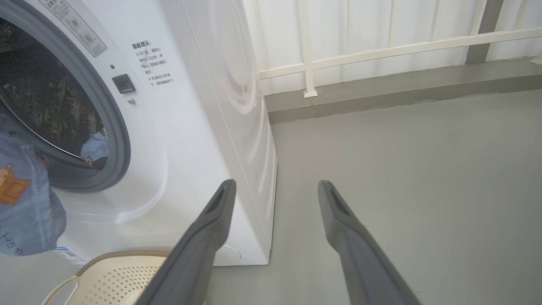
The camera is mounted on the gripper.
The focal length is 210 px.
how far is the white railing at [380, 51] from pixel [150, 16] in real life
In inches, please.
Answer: 38.6 inches
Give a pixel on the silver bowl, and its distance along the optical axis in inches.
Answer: not visible
